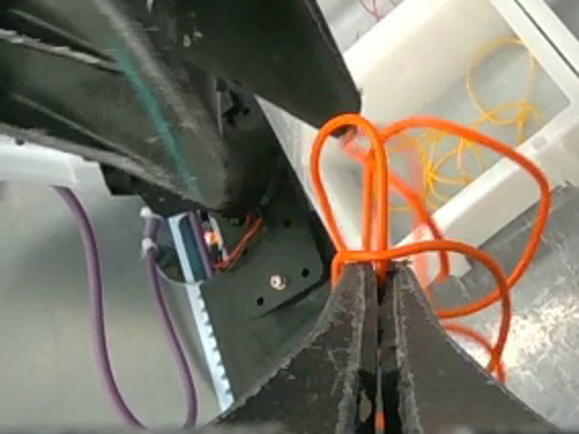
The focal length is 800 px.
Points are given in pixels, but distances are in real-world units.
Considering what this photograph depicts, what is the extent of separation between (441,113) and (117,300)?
0.301 meters

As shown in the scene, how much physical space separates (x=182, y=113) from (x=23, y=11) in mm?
46

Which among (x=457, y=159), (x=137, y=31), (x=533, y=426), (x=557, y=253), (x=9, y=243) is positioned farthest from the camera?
(x=9, y=243)

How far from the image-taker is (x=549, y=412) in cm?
7.9

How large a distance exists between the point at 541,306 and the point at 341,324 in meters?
0.368

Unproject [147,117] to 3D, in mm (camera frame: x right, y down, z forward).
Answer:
(-31, -22, 179)

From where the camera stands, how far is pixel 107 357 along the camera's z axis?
0.640 meters

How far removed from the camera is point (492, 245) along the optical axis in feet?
1.563

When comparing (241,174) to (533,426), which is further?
(241,174)

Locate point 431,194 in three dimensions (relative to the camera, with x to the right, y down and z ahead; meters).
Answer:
(0.091, -0.014, 0.503)

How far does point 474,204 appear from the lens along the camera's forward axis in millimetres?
410

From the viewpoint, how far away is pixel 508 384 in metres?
0.088

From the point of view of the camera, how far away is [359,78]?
1.534ft

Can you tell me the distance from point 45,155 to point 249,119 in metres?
0.173

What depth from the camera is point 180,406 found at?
1.924 ft

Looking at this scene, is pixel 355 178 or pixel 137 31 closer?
pixel 137 31

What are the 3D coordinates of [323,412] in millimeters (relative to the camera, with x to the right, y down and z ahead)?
(4, 20, 83)

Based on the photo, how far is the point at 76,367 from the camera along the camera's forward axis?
65.9cm

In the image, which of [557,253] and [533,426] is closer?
[533,426]

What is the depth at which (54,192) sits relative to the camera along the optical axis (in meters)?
0.727

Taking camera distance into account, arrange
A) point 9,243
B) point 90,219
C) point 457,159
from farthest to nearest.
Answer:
point 9,243, point 90,219, point 457,159

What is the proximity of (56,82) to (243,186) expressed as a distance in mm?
370

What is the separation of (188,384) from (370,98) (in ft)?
0.808
